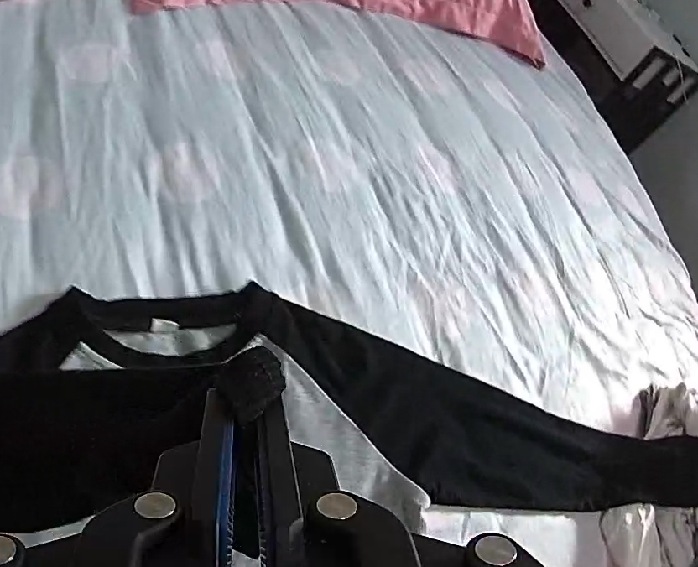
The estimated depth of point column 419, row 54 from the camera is 0.72 metres.
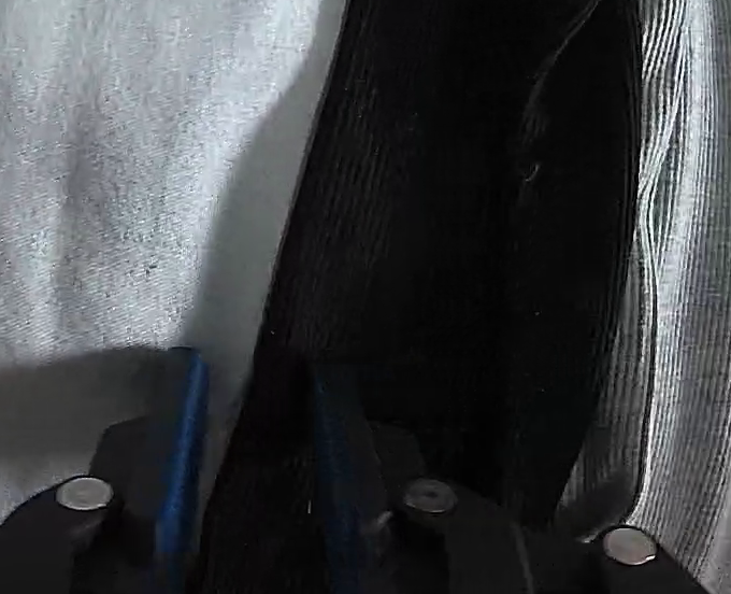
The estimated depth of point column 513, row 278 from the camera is 0.13 metres.
